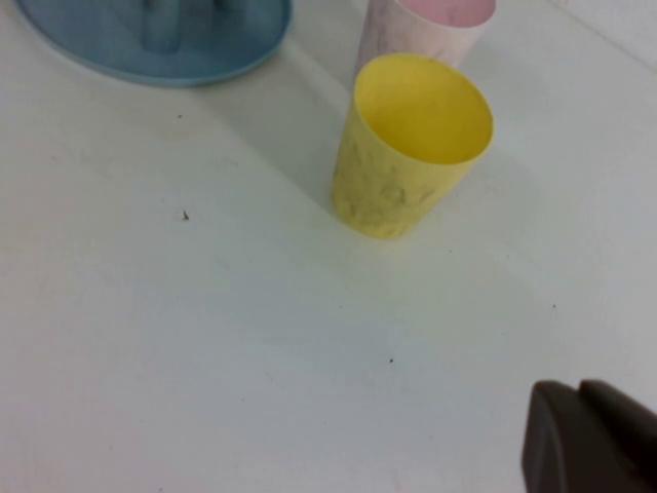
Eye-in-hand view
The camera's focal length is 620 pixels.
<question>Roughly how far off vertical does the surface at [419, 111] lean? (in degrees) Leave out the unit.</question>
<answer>7</answer>
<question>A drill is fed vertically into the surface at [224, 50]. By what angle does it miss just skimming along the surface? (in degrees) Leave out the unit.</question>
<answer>89</answer>
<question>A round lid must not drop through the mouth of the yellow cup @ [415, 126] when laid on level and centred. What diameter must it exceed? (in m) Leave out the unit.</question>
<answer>0.072</answer>
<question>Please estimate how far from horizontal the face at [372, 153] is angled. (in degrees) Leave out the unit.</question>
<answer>86</answer>
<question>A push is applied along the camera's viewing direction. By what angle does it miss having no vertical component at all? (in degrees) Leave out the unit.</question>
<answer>54</answer>
